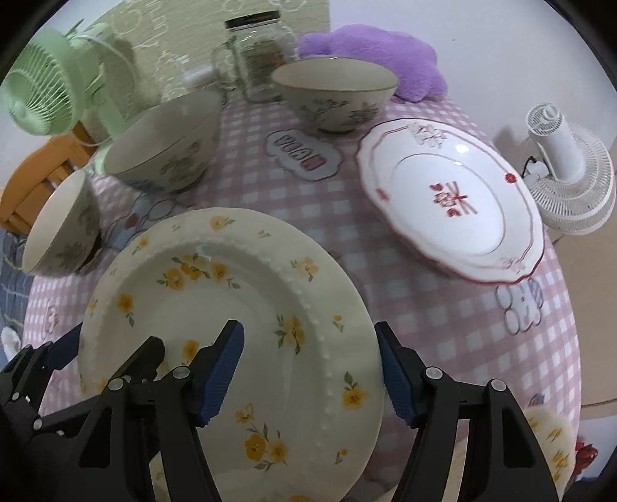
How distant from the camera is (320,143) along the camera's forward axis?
218 millimetres

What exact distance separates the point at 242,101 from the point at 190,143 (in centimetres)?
21.4

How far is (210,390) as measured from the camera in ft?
0.22

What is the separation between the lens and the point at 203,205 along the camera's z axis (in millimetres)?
192

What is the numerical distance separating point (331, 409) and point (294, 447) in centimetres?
3.0

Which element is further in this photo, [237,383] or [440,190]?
[440,190]

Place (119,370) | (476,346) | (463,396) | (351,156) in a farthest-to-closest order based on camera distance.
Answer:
(351,156) → (476,346) → (119,370) → (463,396)

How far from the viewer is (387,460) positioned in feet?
0.33

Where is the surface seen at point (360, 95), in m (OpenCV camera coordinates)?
(0.043, -0.135, 0.151)

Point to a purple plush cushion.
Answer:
(370,50)

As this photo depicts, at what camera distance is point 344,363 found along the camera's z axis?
0.10m

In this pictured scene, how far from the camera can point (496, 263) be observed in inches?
4.96

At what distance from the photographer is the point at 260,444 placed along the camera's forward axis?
0.10 m

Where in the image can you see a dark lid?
[253, 20]

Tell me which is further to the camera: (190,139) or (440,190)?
(440,190)

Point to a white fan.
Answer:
(567, 170)

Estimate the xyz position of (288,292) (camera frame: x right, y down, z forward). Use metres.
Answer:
(-0.009, 0.013, 0.117)

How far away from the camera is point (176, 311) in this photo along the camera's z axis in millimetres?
138

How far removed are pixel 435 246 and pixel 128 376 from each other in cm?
18.7

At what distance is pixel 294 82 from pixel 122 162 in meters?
0.19
